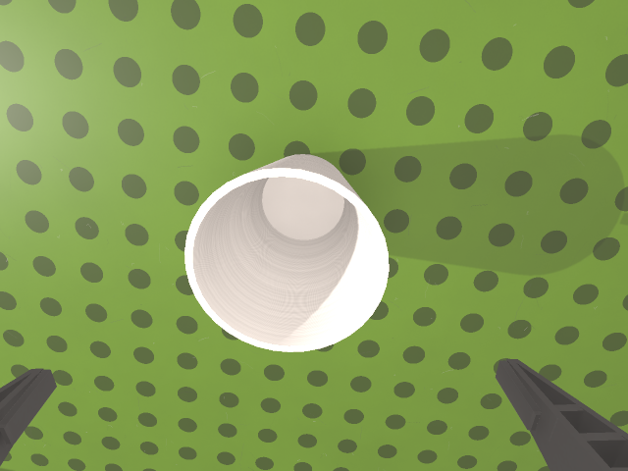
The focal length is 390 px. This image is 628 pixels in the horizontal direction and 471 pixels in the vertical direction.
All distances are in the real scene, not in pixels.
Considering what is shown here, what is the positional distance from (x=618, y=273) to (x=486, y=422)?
137mm

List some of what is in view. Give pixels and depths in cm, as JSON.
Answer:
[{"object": "cup", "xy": [287, 256], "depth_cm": 21.2}]

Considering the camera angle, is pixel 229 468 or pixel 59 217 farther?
pixel 229 468

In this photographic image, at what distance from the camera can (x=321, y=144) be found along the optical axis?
212mm

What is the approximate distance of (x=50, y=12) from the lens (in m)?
0.194

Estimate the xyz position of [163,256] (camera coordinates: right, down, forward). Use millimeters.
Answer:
(-95, 13, 243)

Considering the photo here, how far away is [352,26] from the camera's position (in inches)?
7.47

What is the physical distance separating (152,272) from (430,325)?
0.602 feet

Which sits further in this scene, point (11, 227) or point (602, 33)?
point (11, 227)

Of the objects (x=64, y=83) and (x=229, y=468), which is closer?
(x=64, y=83)

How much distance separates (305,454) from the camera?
303 millimetres

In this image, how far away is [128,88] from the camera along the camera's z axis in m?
0.206

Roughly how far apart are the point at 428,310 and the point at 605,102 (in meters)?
0.148

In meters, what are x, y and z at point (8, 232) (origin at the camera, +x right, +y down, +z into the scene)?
(-0.192, -0.002, 0.242)

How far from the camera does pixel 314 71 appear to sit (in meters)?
0.198

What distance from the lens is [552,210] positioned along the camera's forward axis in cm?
22.0

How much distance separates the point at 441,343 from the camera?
0.258 m

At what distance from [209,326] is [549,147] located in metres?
0.232
